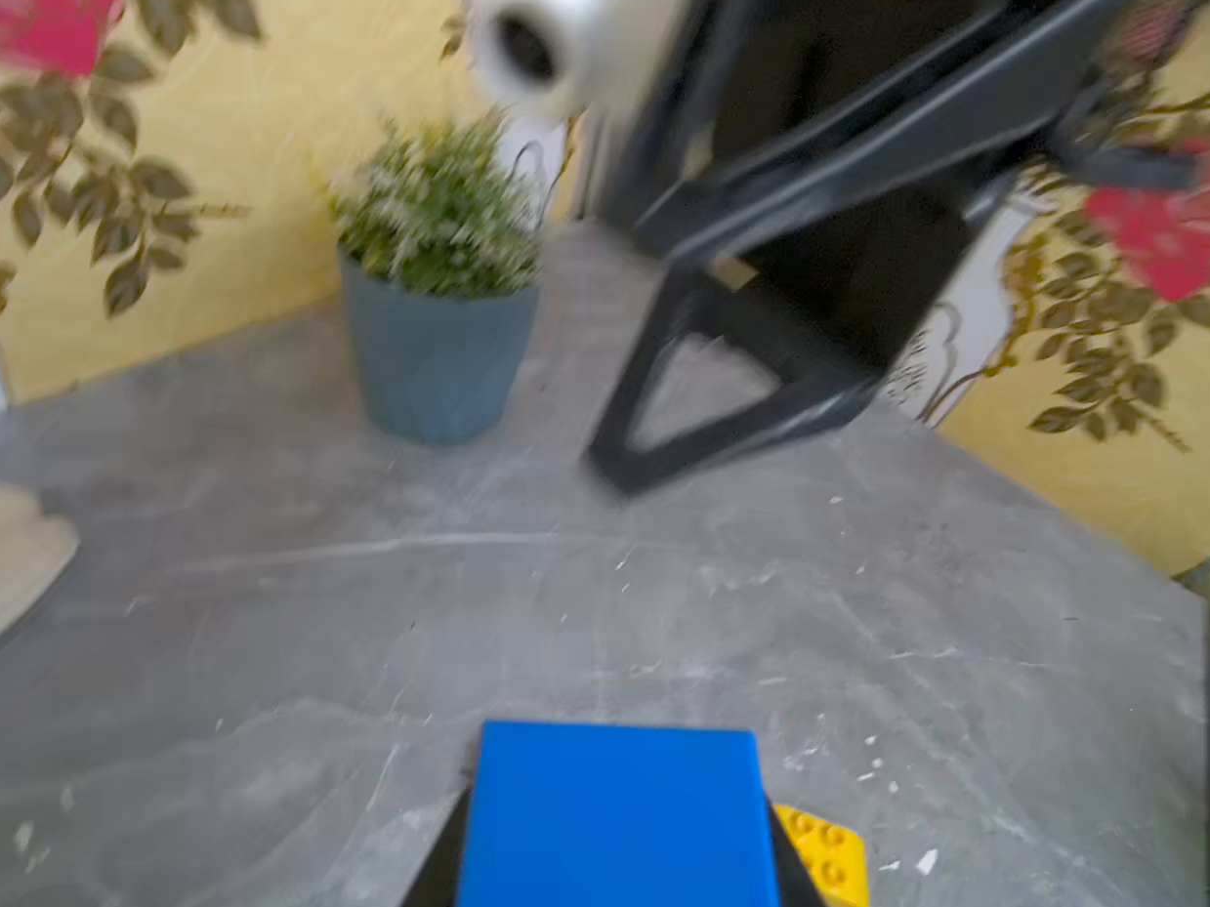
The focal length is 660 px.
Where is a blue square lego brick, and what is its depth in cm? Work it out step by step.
Position in the image: (620, 837)
Opposite edges: (468, 831), (772, 842)
Size in pixels = √((772 - 468)² + (842 - 831)²) = 304 px
True size ≈ 3.0 cm
Distance = focal length × true size / size in pixels = 660 × 3.0 / 304 = 6.5 cm
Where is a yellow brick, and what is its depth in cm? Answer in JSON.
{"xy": [828, 845], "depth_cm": 31.4}
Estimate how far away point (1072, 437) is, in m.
0.63
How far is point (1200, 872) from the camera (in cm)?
37.3
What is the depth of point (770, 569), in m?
0.46
